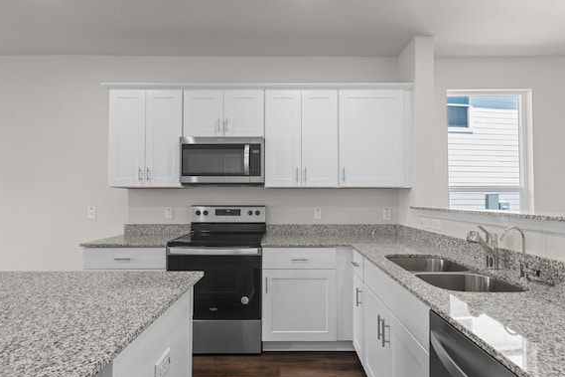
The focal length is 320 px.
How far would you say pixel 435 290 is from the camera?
1.20 metres

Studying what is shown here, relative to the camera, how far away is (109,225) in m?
3.14

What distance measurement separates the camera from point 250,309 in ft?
8.14

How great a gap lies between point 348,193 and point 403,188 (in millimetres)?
512

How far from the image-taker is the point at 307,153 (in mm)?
2830

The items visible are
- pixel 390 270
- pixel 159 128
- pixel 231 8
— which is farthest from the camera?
pixel 159 128

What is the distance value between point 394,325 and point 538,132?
9.30 ft

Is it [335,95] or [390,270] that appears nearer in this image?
[390,270]

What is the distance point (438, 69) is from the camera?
3211mm

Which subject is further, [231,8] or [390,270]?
[231,8]

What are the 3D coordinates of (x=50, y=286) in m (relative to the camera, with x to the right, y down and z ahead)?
(-0.83, 0.35, 1.17)

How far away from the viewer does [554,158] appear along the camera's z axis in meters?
3.12

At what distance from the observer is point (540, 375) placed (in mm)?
608

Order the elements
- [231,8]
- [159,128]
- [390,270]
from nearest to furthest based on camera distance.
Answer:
[390,270], [231,8], [159,128]

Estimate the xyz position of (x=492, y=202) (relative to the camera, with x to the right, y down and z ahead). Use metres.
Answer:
(2.10, 0.14, 3.20)

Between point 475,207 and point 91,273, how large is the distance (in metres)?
3.30

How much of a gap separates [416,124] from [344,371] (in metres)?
2.04

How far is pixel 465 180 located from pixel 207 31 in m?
2.77

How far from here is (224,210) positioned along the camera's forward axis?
3047mm

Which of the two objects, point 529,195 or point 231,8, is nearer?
point 231,8

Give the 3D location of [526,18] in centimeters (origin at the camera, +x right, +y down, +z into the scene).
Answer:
(188, -131, 249)

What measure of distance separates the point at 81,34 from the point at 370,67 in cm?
259

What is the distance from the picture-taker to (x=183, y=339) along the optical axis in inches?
49.5
